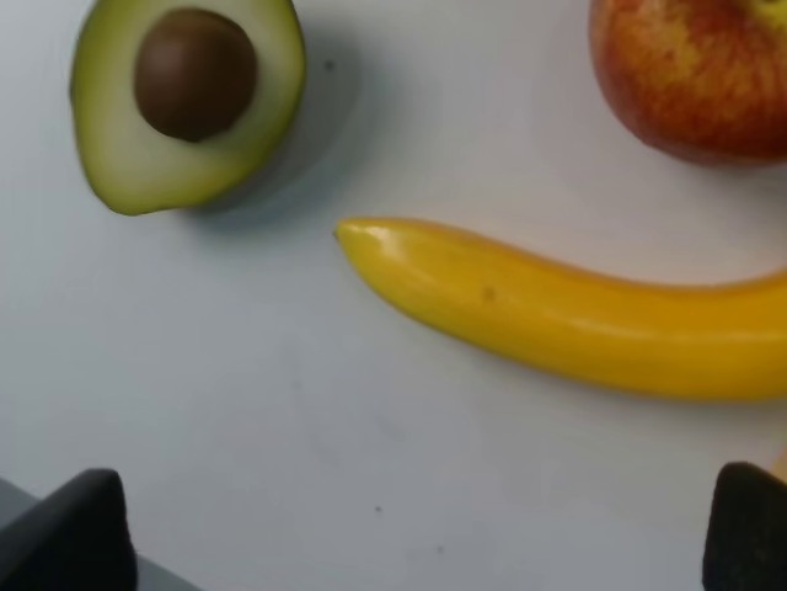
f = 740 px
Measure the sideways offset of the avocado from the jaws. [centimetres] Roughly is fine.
6 to the left
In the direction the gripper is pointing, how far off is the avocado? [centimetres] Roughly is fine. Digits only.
12
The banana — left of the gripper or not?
No
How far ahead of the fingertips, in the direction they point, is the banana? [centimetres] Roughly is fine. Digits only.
10
